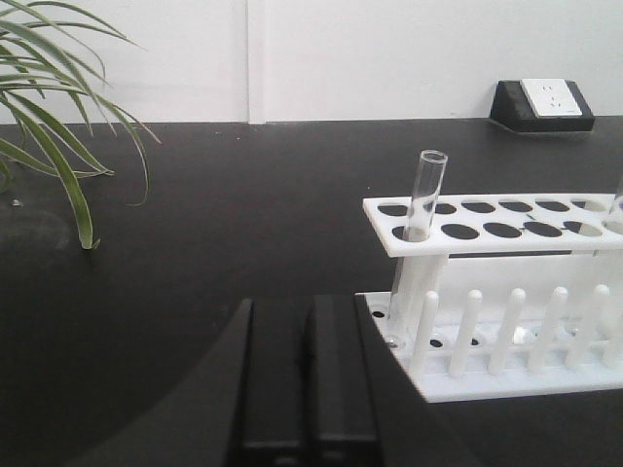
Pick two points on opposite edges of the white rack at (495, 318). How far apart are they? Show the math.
True span ≈ 13.7 cm
Edges: (492, 194), (497, 396)
Span in the image = √((497 − 492)² + (396 − 194)²) = 202 px
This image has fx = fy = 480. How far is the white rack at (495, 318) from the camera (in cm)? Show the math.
Depth = focal length × true span / span in the image = 480 × 13.7 / 202 = 32.6 cm
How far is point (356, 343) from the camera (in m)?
0.093
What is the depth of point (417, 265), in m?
0.318
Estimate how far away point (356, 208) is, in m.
0.534
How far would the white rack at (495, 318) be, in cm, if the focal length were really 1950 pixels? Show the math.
Depth = focal length × true span / span in the image = 1950 × 13.7 / 202 = 132.3 cm
